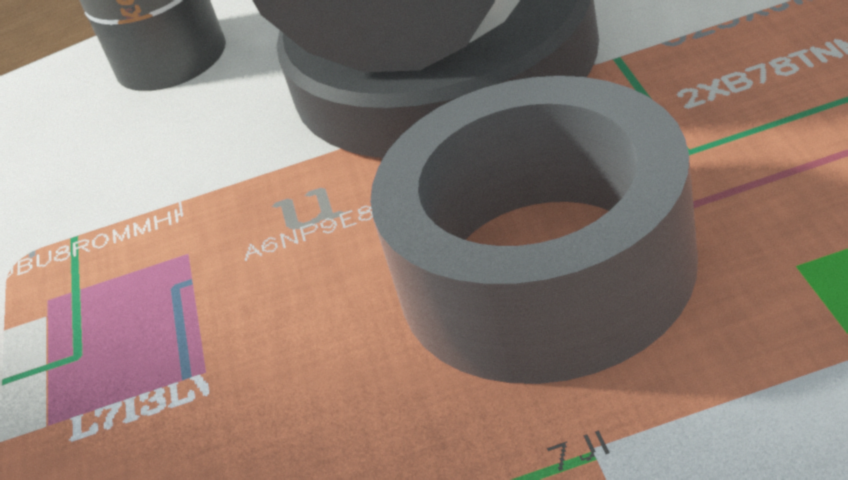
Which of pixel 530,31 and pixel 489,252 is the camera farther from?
Pixel 530,31
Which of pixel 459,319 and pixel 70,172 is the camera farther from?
Pixel 70,172
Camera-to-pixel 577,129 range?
Approx. 44.0cm
